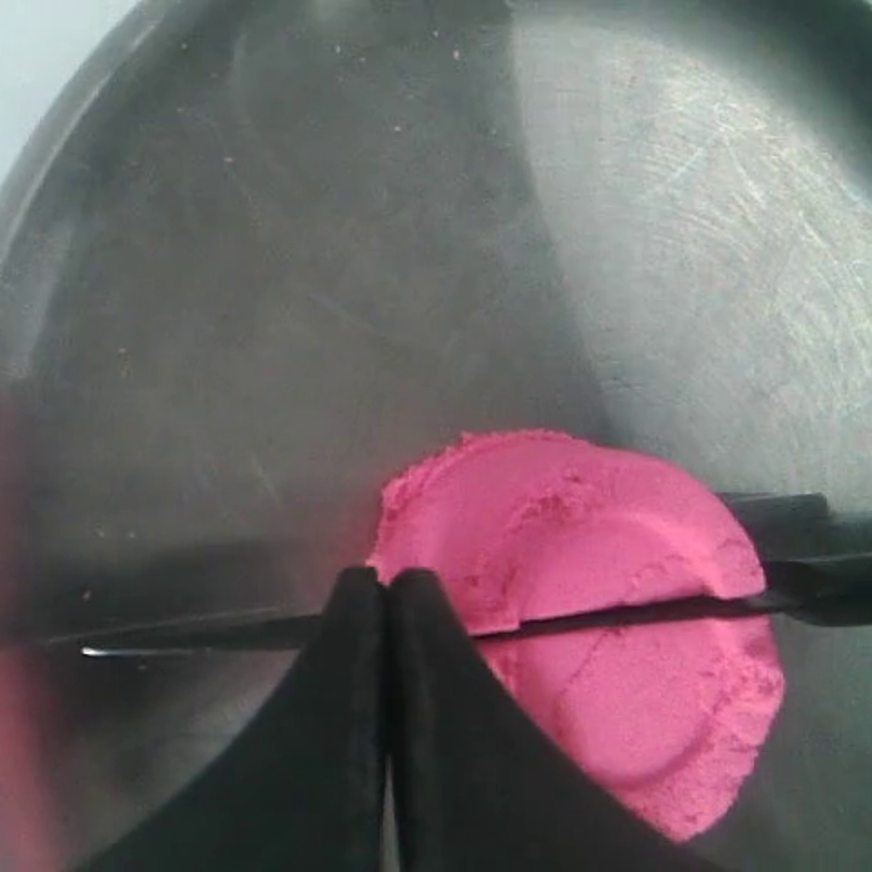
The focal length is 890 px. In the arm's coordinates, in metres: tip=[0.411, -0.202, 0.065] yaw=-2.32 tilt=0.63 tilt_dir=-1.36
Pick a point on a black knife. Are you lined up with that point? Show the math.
Black knife: pixel (200, 633)
Where the gripper would land, going straight down: (309, 610)
Error right in the image ≈ -0.018 m
Error up in the image ≈ -0.003 m
Image right, in the arm's axes = (cos(yaw), sin(yaw)) = (cos(-2.32), sin(-2.32)) = (-0.681, -0.732)
Image up, in the arm's axes = (-sin(yaw), cos(yaw)) = (0.732, -0.681)
Move = error right × image right + error up × image up = -0.018 × (-0.681, -0.732) + (-0.003) × (0.732, -0.681) = (0.010, 0.015) m
Target = tip + move = (0.411, -0.202) + (0.010, 0.015) = (0.421, -0.187) m
Length of the move = √(0.010² + 0.015²) = 0.018 m
Lined up (within 0.02 m)? 0.018 < 0.02, so yes
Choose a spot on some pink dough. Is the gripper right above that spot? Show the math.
Pink dough: pixel (607, 689)
Where the gripper would land, going straight down: (309, 610)
Error right in the image ≈ 0.039 m
Error up in the image ≈ -0.011 m
Image right, in the arm's axes = (cos(yaw), sin(yaw)) = (cos(-2.32), sin(-2.32)) = (-0.681, -0.732)
Image up, in the arm's axes = (-sin(yaw), cos(yaw)) = (0.732, -0.681)
Move = error right × image right + error up × image up = 0.039 × (-0.681, -0.732) + (-0.011) × (0.732, -0.681) = (-0.035, -0.021) m
Target = tip + move = (0.411, -0.202) + (-0.035, -0.021) = (0.376, -0.223) m
Length of the move = √((-0.035)² + (-0.021)²) = 0.041 m
Lined up (within 0.02 m)? 0.041 ≥ 0.02, so no
